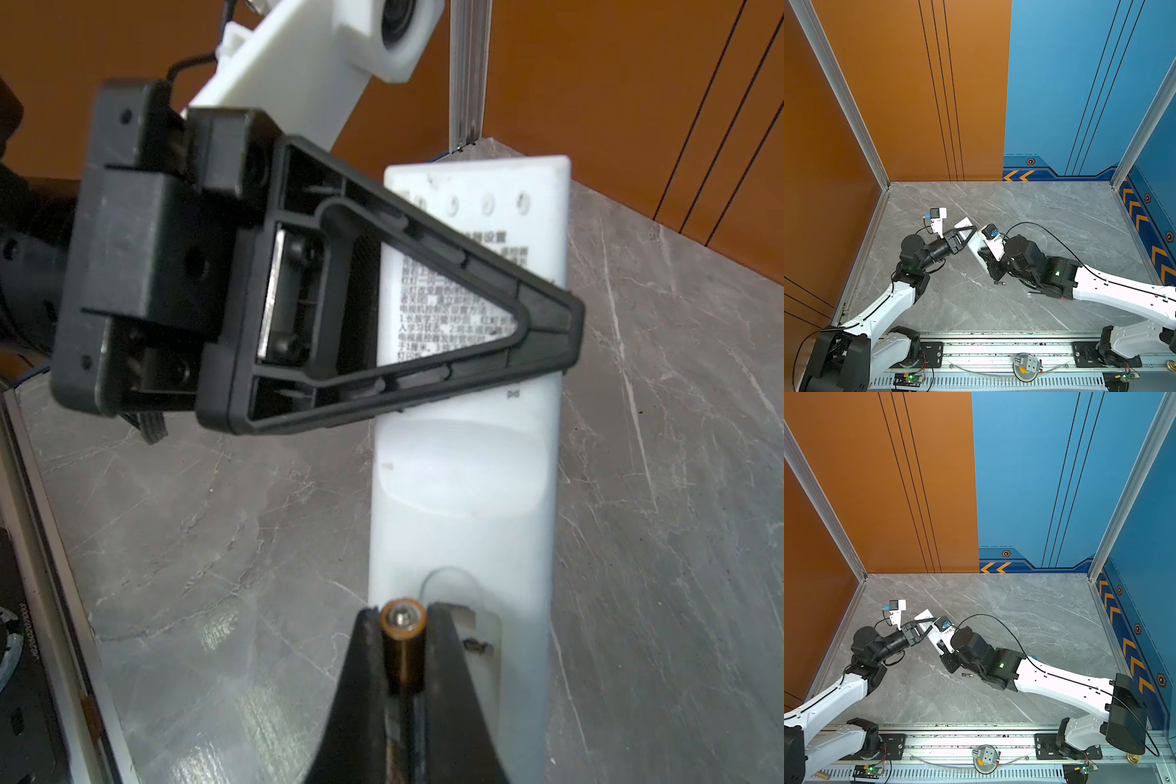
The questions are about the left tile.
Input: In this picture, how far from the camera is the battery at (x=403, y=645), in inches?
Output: approximately 3 in
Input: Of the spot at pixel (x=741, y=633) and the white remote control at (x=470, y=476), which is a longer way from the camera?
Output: the spot at pixel (x=741, y=633)
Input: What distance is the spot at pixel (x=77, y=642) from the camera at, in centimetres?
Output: approximately 34 cm
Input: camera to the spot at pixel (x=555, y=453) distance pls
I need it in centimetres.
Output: approximately 11 cm
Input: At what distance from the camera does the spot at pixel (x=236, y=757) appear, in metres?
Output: approximately 0.29 m
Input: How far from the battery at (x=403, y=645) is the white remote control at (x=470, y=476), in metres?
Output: approximately 0.04 m
